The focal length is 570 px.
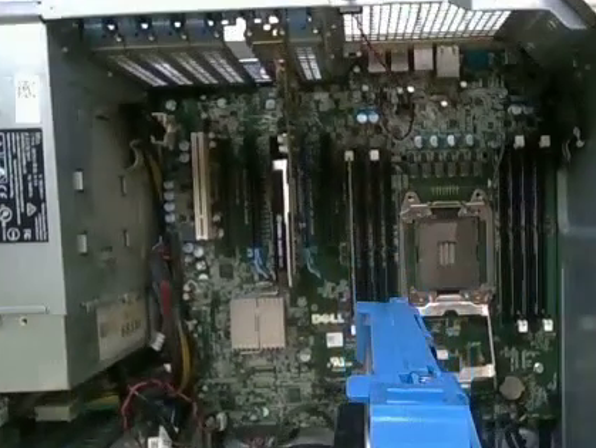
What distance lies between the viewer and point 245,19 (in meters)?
0.352

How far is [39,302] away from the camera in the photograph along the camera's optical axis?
13.26 inches

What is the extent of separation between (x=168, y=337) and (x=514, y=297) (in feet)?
0.900

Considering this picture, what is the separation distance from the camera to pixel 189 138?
0.476 metres

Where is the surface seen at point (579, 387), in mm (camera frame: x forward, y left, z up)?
(411, -218, -127)

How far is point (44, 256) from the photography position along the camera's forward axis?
336mm

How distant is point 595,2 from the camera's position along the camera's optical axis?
301 millimetres

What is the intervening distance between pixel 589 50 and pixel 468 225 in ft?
0.534

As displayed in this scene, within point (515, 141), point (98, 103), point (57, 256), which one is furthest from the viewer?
point (515, 141)

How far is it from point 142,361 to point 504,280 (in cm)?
30.4

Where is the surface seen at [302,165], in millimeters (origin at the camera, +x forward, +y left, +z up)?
(467, -4, 47)

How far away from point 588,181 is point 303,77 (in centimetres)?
22.8

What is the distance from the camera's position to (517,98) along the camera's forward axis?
0.450m

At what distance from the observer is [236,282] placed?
47.4 centimetres

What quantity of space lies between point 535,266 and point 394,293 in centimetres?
11.9

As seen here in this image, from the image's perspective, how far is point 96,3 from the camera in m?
0.325

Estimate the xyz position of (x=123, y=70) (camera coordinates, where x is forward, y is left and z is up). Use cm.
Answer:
(41.3, 12.1, 10.7)

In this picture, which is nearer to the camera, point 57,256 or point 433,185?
point 57,256

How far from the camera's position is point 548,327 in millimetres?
436

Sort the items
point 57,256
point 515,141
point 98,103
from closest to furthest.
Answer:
point 57,256, point 98,103, point 515,141

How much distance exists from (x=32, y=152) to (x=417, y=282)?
290 millimetres

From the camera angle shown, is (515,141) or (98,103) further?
(515,141)

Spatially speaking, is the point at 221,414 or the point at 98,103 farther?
the point at 221,414
